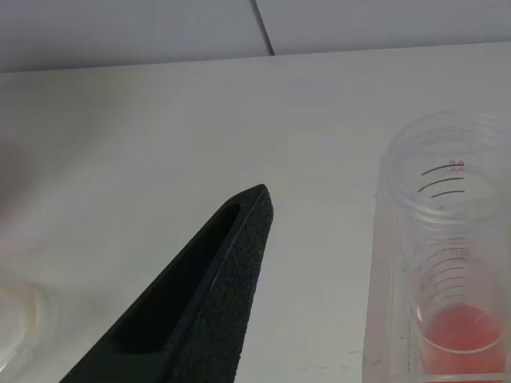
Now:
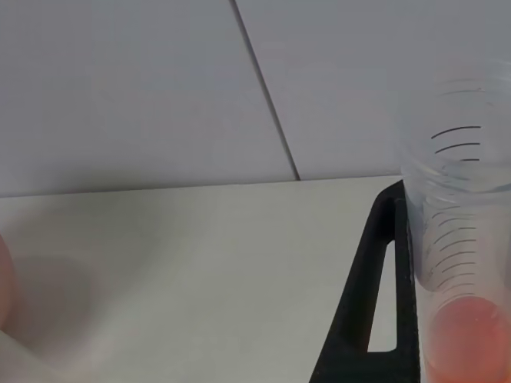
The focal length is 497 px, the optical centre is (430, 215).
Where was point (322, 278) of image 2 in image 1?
[292, 153]
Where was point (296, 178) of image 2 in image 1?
[270, 53]
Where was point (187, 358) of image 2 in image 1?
[129, 236]
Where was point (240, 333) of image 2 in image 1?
[192, 210]
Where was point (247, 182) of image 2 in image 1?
[211, 60]
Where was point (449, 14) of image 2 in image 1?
out of view
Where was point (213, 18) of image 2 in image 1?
out of view
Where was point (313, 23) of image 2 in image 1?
out of view
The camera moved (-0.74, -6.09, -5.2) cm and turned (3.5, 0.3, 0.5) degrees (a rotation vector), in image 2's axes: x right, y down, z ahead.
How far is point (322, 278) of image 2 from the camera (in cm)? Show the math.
Same point in image 1: (292, 153)
Lens distortion: small
With the camera's turn undone = (292, 153) rotated by (-3.5, -0.3, -0.5) degrees = (290, 185)
Disparity in y = 185 - 278 = -93 px
Pixels from centre = 185 - 215 = -30 px
Depth = (focal length · move down - pixels from centre · move ahead) / disparity = (497 · (-6.09) - (-30) · (-5.2)) / (-93) = (-3026.73 - 156) / (-93) = -3182.73 / (-93) = 34.2 cm
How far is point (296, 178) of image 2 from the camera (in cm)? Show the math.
Same point in image 1: (270, 53)
Lens distortion: small
With the camera's turn undone = (270, 53) rotated by (-3.5, -0.3, -0.5) degrees = (269, 87)
Disparity in y = 87 - 178 = -91 px
Pixels from centre = 87 - 215 = -128 px
Depth = (focal length · move down - pixels from centre · move ahead) / disparity = (497 · (-6.09) - (-128) · (-5.2)) / (-91) = (-3026.73 - 665.6) / (-91) = -3692.33 / (-91) = 40.6 cm
